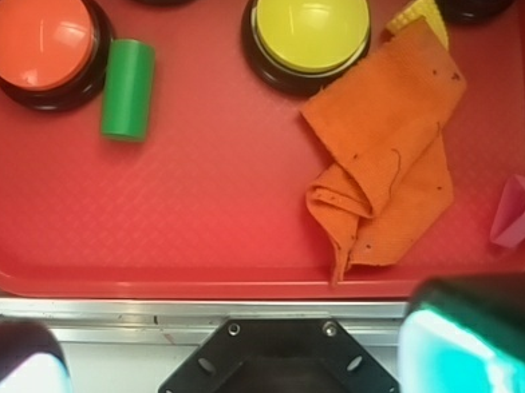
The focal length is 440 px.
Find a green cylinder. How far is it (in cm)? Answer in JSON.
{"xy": [126, 91], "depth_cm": 27.1}
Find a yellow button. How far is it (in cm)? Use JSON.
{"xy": [314, 18], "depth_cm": 26.6}
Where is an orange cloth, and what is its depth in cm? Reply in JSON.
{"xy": [389, 151], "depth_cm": 26.9}
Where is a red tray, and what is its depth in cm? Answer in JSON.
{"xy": [236, 243], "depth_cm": 29.1}
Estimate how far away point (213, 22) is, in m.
0.304
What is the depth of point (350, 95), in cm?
28.1
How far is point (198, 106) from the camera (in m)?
0.299
